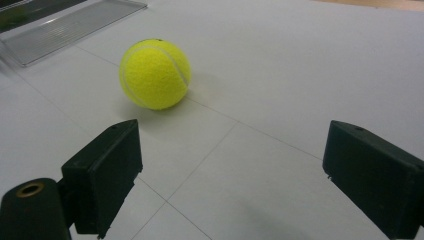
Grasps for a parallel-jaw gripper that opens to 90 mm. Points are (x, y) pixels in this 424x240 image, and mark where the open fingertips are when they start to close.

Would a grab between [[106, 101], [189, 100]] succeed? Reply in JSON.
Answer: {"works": false, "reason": "slips"}

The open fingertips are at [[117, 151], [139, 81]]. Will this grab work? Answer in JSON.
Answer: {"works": false, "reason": "finger_hits_object"}

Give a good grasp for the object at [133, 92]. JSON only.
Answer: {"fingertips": [[114, 82], [198, 74]]}

